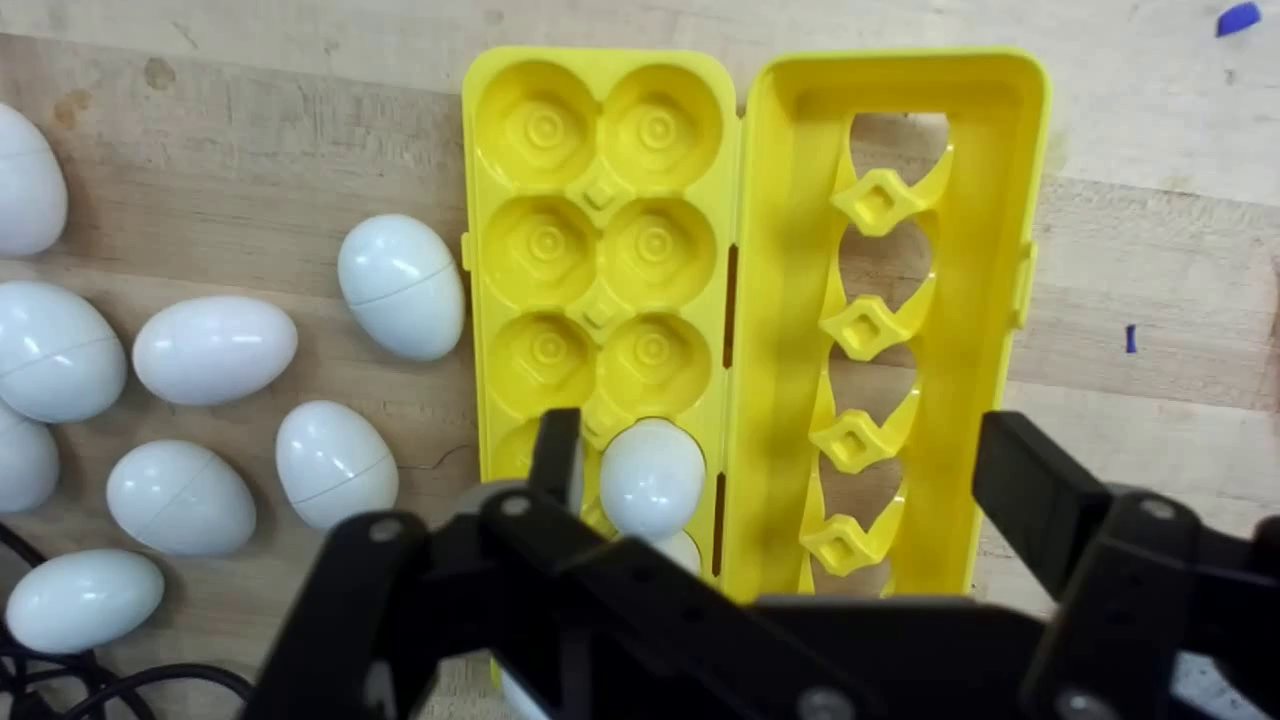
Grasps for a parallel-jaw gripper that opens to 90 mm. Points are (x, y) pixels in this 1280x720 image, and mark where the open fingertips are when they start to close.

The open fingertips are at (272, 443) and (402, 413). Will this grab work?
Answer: Yes

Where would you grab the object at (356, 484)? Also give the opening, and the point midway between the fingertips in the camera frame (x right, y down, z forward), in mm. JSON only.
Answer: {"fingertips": [[275, 484], [425, 422]], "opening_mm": 77, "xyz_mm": [-134, 42, 333]}

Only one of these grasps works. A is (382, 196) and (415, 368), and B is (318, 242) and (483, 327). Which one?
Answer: A

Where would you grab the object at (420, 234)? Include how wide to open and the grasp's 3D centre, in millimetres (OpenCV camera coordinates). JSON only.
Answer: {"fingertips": [[383, 192], [439, 369]], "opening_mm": 78, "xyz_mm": [-98, -33, 312]}

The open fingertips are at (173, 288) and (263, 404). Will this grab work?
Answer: Yes

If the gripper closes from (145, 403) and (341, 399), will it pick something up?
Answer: No

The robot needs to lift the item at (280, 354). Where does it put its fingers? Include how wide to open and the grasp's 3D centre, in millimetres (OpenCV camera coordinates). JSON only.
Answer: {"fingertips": [[231, 266], [242, 412]], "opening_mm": 66, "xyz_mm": [-177, -9, 319]}

